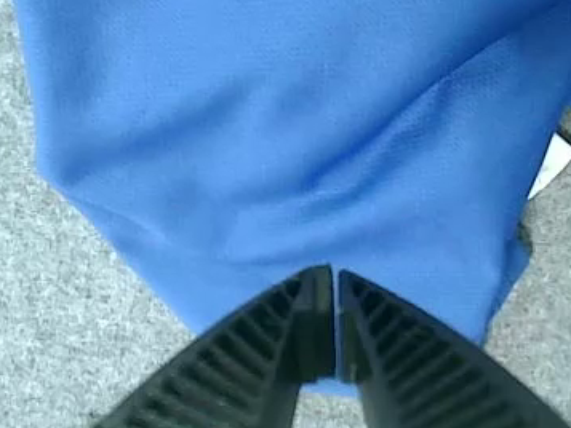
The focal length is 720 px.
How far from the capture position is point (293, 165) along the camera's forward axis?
0.209 meters

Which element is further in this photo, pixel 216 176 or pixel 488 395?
pixel 216 176

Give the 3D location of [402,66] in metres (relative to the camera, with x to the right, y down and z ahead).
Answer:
(0.030, -0.038, 0.184)

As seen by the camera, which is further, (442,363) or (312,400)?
(312,400)

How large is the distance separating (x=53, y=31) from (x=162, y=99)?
0.104 feet

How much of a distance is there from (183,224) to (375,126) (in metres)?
0.071

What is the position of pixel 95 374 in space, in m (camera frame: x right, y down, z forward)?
(-0.073, 0.062, 0.298)

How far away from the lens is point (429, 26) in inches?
6.97

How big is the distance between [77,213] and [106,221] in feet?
0.160

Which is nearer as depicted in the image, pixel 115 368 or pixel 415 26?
pixel 415 26

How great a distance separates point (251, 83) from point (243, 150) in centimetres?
2.3

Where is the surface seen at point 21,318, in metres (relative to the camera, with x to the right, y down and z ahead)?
(-0.102, 0.040, 0.303)

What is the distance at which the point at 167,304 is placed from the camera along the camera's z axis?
0.256 meters

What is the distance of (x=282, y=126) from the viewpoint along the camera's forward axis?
0.660 feet

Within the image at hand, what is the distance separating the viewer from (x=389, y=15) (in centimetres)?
17.7

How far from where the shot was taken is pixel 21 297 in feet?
0.984

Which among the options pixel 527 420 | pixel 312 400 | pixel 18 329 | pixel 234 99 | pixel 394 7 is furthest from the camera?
pixel 18 329

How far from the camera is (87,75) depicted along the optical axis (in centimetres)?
19.9

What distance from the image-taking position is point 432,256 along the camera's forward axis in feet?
0.705

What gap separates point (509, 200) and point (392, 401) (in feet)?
0.391

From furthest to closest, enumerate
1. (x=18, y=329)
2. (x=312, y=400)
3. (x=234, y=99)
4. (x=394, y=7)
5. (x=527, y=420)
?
1. (x=18, y=329)
2. (x=312, y=400)
3. (x=234, y=99)
4. (x=394, y=7)
5. (x=527, y=420)

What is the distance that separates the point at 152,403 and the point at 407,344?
3.8 cm

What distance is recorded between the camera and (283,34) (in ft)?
0.609
